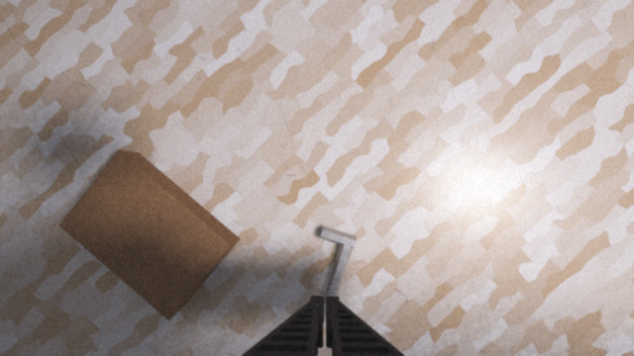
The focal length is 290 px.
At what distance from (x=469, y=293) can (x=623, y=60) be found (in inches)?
6.98

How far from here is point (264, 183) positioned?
7.74 inches

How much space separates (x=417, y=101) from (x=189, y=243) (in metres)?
0.17

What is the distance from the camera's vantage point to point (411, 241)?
192 millimetres

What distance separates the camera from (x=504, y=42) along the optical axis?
18.7cm

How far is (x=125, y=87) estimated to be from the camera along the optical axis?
200mm

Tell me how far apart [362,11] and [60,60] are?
210 mm

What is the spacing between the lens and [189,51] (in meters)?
0.20

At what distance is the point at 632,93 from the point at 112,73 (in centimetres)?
34.1

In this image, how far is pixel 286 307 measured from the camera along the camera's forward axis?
0.646ft

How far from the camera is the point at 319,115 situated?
19.4 cm

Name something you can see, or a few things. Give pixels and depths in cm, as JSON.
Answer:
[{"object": "hex key", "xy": [340, 260], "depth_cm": 18.7}, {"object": "box", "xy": [149, 232], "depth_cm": 18.0}]

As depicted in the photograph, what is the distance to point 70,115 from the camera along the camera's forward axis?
202mm

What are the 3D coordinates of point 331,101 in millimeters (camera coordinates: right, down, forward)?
(10, -51, 193)

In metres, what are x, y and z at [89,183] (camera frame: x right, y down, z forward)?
(-0.158, 0.004, 0.203)
